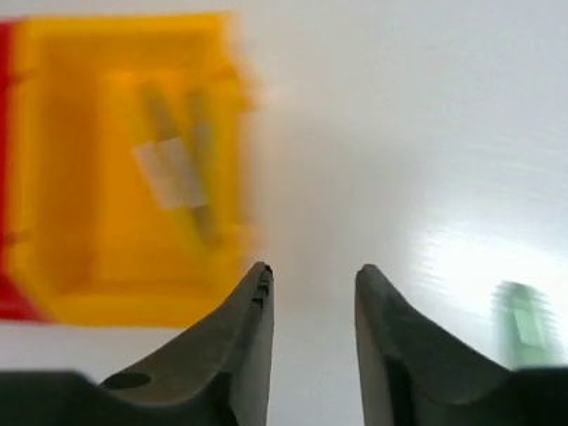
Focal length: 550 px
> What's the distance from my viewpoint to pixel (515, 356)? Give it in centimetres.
32.9 centimetres
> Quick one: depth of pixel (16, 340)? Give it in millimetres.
389 millimetres
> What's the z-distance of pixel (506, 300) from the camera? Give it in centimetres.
33.2 centimetres
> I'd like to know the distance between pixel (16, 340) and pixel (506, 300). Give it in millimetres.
324 millimetres
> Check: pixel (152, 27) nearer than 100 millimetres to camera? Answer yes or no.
no
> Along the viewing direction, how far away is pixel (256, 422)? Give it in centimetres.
10.4 centimetres
